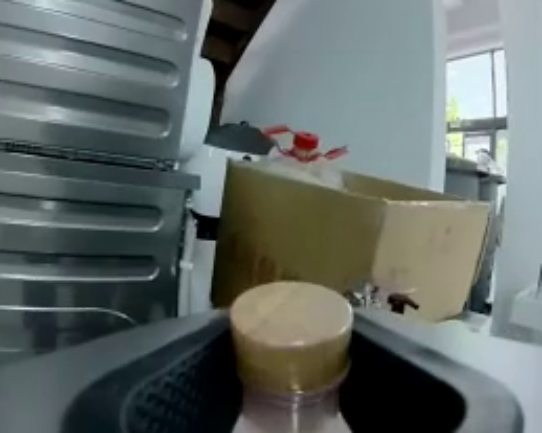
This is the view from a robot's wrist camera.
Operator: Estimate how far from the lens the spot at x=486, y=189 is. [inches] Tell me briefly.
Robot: The distance between the lens and the spot at x=486, y=189 is 59.5 inches.
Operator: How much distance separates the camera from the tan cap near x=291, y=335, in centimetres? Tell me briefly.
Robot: The tan cap near x=291, y=335 sits 8.0 centimetres from the camera.
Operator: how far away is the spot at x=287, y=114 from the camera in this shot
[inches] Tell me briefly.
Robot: The camera sees the spot at x=287, y=114 at a depth of 65.8 inches.
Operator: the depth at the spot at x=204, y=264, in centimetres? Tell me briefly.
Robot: In camera coordinates, the spot at x=204, y=264 has a depth of 127.7 centimetres.
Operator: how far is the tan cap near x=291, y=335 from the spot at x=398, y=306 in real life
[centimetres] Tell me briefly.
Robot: The spot at x=398, y=306 and the tan cap near x=291, y=335 are 45.9 centimetres apart.
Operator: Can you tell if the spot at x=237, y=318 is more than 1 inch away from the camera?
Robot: yes
